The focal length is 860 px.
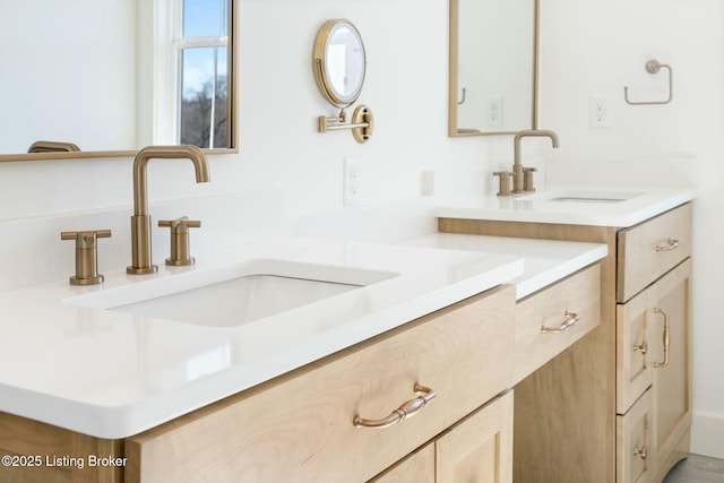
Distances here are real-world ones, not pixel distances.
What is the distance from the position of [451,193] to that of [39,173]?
1.33 metres

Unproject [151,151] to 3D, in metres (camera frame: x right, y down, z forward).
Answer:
(-0.30, -0.13, 1.23)

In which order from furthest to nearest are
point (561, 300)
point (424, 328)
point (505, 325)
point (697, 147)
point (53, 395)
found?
point (697, 147), point (561, 300), point (505, 325), point (424, 328), point (53, 395)

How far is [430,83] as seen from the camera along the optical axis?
2223 millimetres

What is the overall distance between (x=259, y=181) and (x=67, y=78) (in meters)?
0.50

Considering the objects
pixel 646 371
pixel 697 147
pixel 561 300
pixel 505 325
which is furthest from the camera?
pixel 697 147

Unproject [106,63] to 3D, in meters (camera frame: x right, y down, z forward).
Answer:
(-0.38, -0.26, 1.27)

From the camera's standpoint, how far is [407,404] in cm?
105

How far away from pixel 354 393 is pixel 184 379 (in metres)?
0.27

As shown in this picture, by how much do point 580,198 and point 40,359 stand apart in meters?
2.13

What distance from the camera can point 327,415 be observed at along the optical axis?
916mm

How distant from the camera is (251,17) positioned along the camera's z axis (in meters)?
1.58

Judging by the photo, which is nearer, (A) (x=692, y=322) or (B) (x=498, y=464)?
(B) (x=498, y=464)

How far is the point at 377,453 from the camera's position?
102cm

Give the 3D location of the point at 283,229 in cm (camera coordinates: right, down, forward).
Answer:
(-15, -2, 168)

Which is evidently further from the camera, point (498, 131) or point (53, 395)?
point (498, 131)

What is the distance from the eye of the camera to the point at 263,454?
82 centimetres

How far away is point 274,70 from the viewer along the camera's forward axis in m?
1.66

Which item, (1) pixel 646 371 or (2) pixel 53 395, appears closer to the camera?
(2) pixel 53 395

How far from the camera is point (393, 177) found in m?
2.08

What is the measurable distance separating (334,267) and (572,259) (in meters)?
0.70

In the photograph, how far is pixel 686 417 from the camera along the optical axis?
268 cm

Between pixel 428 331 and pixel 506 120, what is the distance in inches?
67.6
